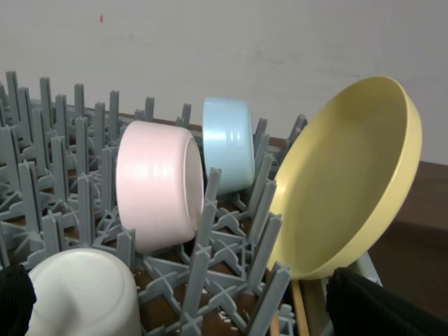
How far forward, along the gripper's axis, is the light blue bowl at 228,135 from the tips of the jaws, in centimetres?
22.9 centimetres.
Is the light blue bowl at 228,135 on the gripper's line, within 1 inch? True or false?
False.
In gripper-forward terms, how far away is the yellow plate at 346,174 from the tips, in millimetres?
176 millimetres.
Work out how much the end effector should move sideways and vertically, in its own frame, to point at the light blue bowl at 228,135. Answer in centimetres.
Right: 4.9 centimetres; down: 3.5 centimetres.
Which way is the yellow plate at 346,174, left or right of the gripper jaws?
Right.
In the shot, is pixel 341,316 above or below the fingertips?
Below.
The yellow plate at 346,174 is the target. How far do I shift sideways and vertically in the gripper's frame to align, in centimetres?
Right: 14.7 centimetres; down: 5.1 centimetres.
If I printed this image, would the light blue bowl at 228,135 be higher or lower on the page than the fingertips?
Higher.
